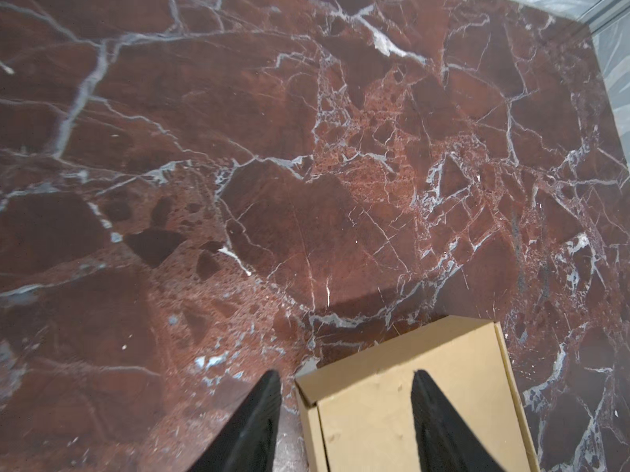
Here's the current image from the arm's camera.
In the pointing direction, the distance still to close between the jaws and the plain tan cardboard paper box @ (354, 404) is 3.6 cm.
